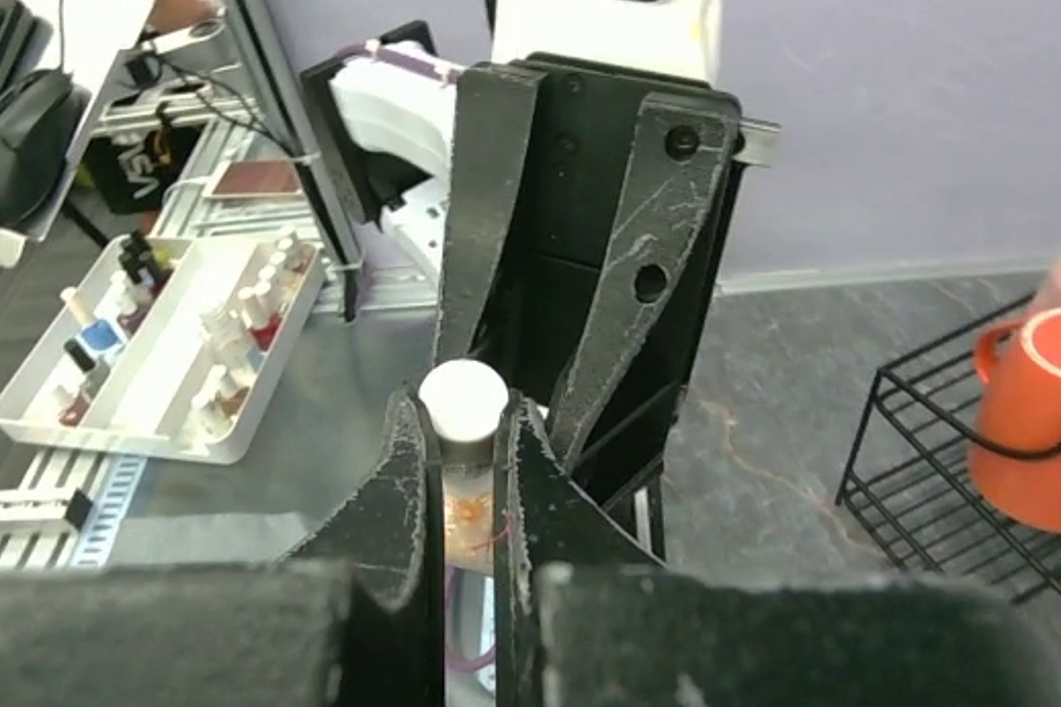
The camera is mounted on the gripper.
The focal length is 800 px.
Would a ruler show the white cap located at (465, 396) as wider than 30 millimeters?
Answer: No
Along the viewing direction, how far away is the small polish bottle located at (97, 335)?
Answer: It's 82.3 centimeters away.
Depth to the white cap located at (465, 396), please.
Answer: The camera is 13.7 centimeters from the white cap located at (465, 396).
